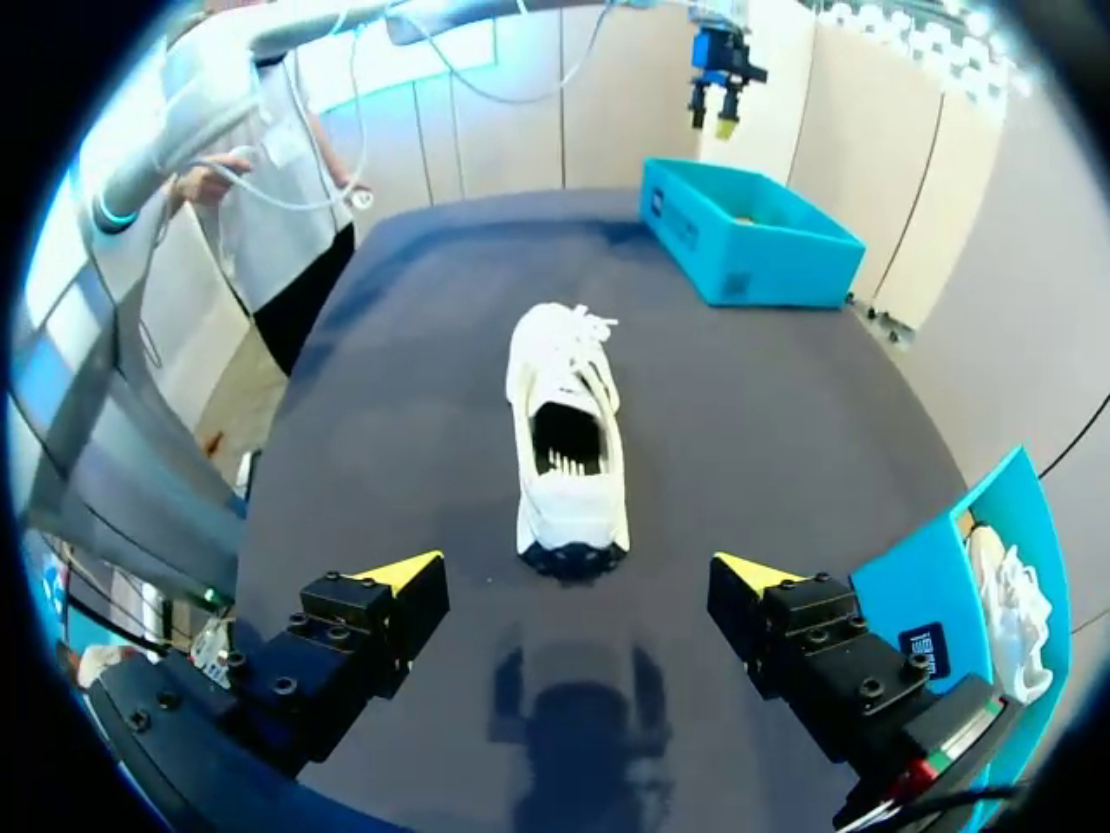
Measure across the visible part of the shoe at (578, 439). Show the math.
Real span ≈ 7.4 cm
Endpoints: (517, 444), (619, 437)
Apparent span = √((619 − 517)² + (444 − 437)²) = 102 px
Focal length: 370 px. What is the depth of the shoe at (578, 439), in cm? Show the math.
Depth = focal length × real span / apparent span = 370 × 7.4 / 102 = 26.8 cm
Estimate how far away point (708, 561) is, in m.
0.29
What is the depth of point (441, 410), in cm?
38.4
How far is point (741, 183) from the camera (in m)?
0.65
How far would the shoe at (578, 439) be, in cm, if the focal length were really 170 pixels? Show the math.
Depth = focal length × real span / apparent span = 170 × 7.4 / 102 = 12.3 cm
